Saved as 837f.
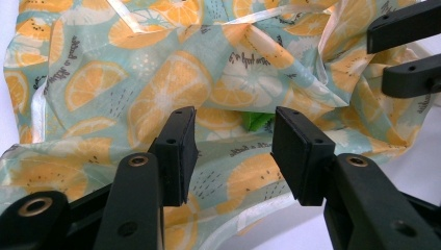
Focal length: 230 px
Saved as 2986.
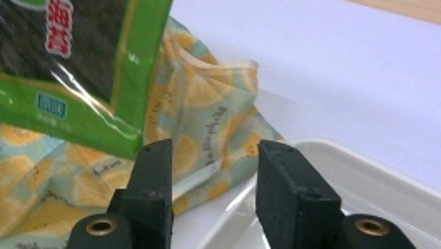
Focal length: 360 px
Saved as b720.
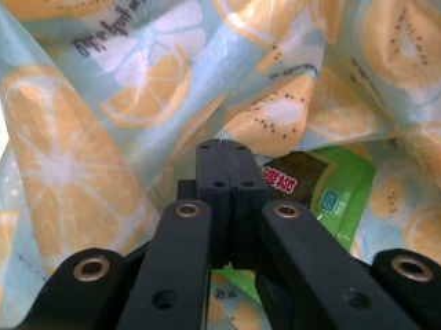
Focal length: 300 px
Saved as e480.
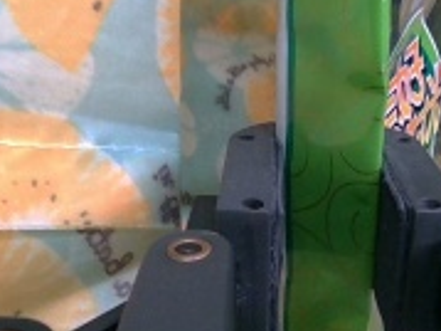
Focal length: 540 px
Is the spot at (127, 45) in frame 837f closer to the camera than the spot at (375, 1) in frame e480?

no

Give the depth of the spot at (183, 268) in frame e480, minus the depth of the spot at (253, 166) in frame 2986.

-18.8 cm

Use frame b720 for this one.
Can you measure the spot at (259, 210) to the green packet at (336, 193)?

11.0 cm

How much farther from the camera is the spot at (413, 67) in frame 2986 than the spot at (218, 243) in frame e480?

24.5 cm

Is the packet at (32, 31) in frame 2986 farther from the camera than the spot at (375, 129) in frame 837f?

no

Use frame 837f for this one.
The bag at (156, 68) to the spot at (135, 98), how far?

1.9 cm

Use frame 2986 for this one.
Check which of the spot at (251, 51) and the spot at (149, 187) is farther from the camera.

the spot at (251, 51)

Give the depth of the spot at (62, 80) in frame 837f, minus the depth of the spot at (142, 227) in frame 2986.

5.1 cm

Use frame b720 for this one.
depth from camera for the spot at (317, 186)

17.9 cm

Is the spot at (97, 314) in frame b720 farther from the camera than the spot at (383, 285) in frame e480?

no

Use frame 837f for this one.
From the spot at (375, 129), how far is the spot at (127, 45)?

17.8 cm

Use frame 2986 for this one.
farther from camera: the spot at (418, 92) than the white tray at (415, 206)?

yes

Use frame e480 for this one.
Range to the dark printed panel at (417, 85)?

13.5 cm

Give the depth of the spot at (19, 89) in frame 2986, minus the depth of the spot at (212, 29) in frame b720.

2.1 cm

